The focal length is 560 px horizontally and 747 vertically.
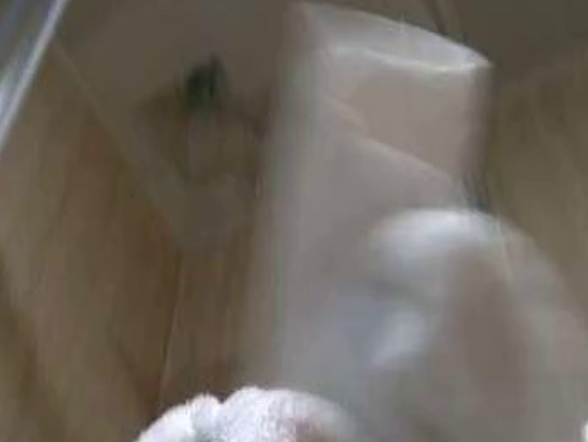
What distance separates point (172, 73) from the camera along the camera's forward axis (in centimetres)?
145.3

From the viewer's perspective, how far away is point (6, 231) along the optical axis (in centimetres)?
110.9

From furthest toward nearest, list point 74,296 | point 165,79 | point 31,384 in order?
point 165,79, point 74,296, point 31,384

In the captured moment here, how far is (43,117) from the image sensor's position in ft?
4.308

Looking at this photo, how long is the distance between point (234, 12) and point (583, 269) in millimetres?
848

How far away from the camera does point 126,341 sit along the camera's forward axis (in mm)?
1376

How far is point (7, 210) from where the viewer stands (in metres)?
1.129

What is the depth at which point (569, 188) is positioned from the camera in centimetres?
128.2

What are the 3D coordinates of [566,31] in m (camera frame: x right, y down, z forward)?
(0.613, -0.320, 1.433)

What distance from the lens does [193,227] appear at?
5.517ft

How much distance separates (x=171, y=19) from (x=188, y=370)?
0.654 metres

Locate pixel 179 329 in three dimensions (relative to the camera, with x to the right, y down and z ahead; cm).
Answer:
(-31.7, 22.3, 151.1)

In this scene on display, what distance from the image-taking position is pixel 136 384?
4.469ft

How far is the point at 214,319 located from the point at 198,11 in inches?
22.60

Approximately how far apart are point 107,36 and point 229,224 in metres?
0.522

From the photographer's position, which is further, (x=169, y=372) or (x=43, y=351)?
(x=169, y=372)

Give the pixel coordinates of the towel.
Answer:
(406, 298)

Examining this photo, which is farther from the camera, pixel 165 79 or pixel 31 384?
pixel 165 79
